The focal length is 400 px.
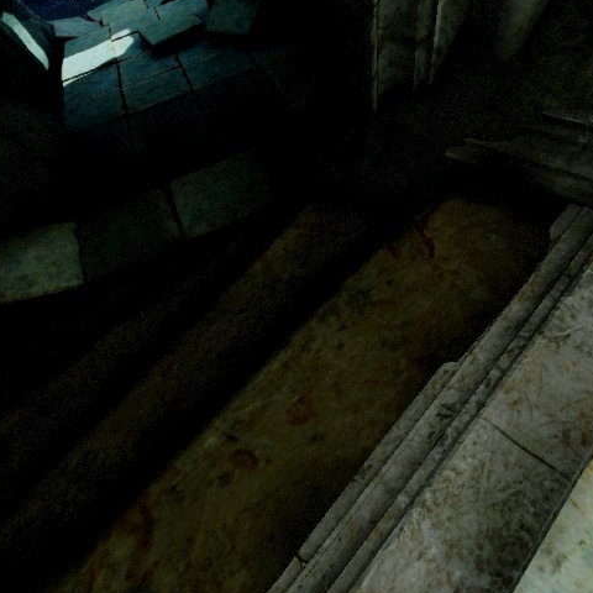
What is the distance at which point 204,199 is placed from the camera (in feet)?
10.00

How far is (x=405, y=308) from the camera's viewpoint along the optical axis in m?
1.50

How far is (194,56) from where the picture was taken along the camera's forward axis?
479cm

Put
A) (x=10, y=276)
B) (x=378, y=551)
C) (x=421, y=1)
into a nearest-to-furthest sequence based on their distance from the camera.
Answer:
(x=378, y=551) < (x=421, y=1) < (x=10, y=276)

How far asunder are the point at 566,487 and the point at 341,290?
2.81 feet

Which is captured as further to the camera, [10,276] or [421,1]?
[10,276]

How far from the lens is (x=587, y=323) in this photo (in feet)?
4.03

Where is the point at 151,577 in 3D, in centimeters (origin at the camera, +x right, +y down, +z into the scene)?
(-42, 79, 117)

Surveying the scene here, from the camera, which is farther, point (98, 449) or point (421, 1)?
point (98, 449)

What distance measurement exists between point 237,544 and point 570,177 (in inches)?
65.6

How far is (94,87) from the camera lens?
4.76 metres

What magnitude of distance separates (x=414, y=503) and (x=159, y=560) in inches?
29.2

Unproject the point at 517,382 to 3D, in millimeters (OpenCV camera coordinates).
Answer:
(601, 229, 1168)

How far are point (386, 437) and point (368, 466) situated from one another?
100 mm

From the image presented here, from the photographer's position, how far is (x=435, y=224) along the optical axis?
1.68m

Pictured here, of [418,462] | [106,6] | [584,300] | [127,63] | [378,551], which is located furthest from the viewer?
[106,6]

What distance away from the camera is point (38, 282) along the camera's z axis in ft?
8.89

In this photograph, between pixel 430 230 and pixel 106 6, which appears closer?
pixel 430 230

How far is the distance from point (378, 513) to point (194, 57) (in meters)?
5.40

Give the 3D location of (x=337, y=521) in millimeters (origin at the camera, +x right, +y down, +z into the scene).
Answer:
(108, 620, 1175)

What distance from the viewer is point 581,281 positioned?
1299 millimetres

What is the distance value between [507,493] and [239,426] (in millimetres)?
767

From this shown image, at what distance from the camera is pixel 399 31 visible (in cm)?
151
